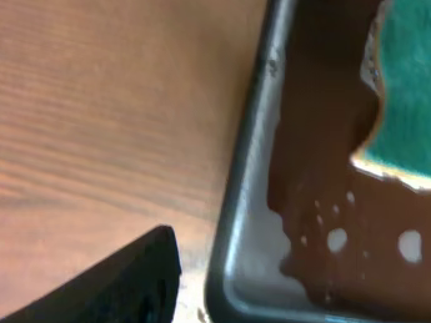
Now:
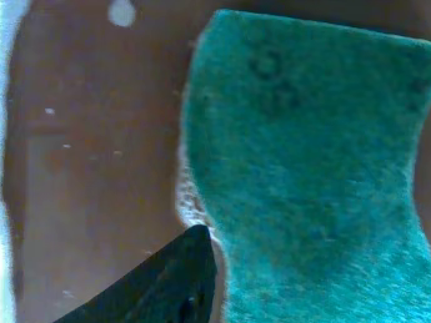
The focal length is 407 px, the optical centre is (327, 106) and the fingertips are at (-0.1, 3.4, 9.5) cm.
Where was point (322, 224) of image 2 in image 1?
out of view
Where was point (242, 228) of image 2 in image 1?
[400, 76]
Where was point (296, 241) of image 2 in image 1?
[424, 82]
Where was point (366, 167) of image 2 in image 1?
out of view
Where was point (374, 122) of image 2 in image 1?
out of view
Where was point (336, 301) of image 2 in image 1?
out of view
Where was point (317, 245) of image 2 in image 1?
out of view
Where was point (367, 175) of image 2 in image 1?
out of view
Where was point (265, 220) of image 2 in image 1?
[411, 72]
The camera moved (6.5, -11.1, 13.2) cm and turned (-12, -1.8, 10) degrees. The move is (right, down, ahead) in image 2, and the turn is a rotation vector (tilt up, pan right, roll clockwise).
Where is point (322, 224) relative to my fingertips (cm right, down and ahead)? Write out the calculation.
Match in image 1: out of view, so can't triangulate
Estimated depth ≈ 10.8 cm
Right of the camera = (x - centre x) × depth / focal length = (322 - 327) × 10.8 / 407 = -0.1 cm
Down from the camera = (y - centre y) × depth / focal length = (224 - 106) × 10.8 / 407 = 3.1 cm
From the fingertips = (right, down, depth) - fingertips = (-0.1, 3.1, 10.8) - (-0.1, 3.4, 9.5) = (0.0, -0.3, 1.3) cm
If I closed now, would that point be between the fingertips? maybe
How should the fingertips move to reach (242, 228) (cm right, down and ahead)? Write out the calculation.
Match in image 1: (400, 76)
Lens distortion: small
Corrected for the turn = (400, 76) rotated by (12, 1.8, -10) degrees = (402, -27)
Parallax in y = -27 - 228 = -255 px
Pixels from centre = -27 - 106 = -133 px
Depth = (focal length × move down - pixels from centre × move ahead) / parallax = (407 × (-11.1) - (-133) × 13.2) / (-255) = (-4517.7 - (-1755.6)) / (-255) = -2762.1 / (-255) = 10.8 cm
Right of the camera = (x - centre x) × depth / focal length = (242 - 327) × 10.8 / 407 = -2.3 cm
Down from the camera = (y - centre y) × depth / focal length = (228 - 106) × 10.8 / 407 = 3.2 cm
From the fingertips = (right, down, depth) - fingertips = (-2.3, 3.2, 10.8) - (-0.1, 3.4, 9.5) = (-2.2, -0.2, 1.3) cm
If I closed now, would that point be between the fingertips? maybe
